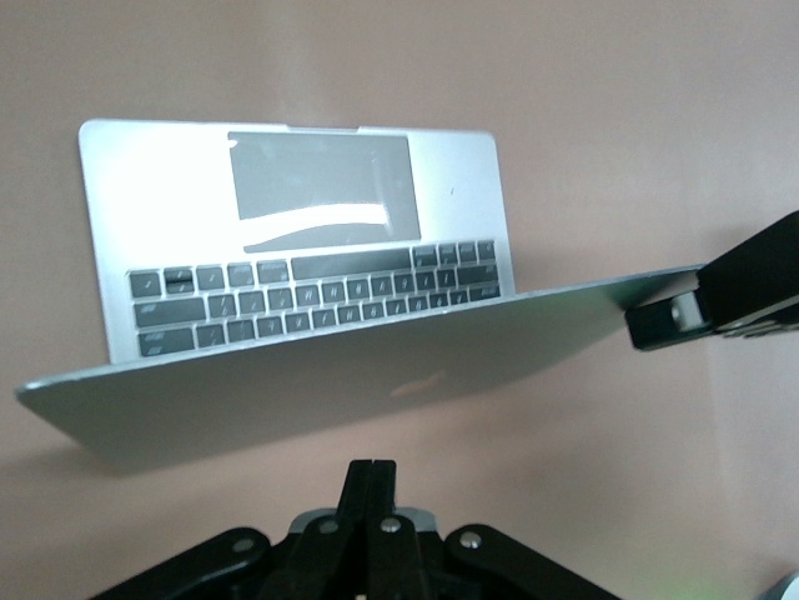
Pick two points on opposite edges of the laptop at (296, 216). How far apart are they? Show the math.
Physical span ≈ 30.5 cm
Endpoints: (94, 244), (501, 189)
Span in the image = √((501 - 94)² + (244 - 189)²) = 411 px
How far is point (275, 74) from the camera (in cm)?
34.3
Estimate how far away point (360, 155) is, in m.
0.36
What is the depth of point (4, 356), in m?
0.27
